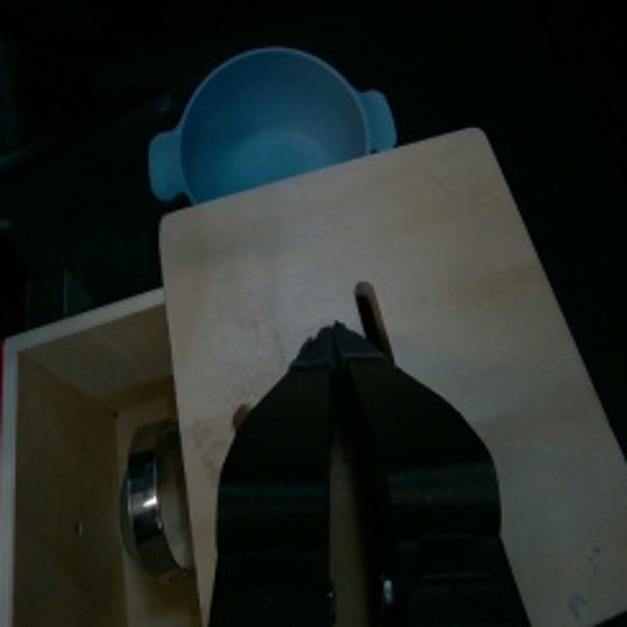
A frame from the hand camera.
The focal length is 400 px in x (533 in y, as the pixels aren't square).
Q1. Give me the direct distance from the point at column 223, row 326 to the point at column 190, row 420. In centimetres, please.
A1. 2.7 centimetres

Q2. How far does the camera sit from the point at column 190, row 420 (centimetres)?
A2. 13.2 centimetres

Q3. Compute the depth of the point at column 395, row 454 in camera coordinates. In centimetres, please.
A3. 7.6 centimetres

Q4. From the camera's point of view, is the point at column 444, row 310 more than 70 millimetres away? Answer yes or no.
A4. Yes

